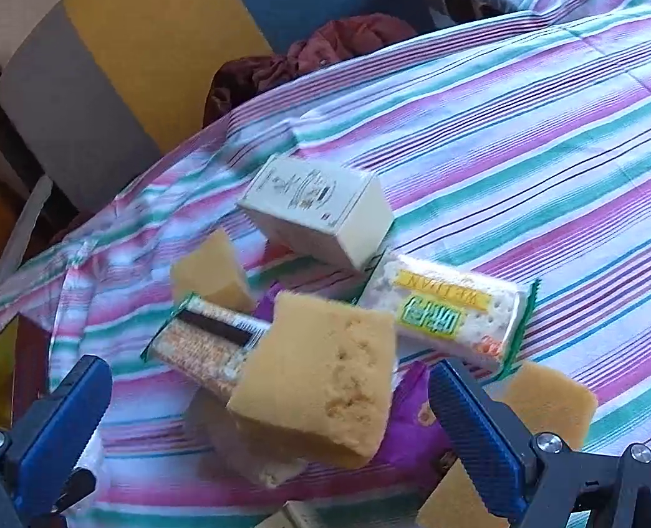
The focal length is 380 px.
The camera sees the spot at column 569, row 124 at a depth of 9.8 in.
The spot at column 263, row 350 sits 6.1 in from the camera.
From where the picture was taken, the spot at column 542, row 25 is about 13.1 in away.
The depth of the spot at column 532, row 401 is 5.1 in.
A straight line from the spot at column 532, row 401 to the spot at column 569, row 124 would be 9.1 in long.
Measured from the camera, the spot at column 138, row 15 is 26.0 in away.
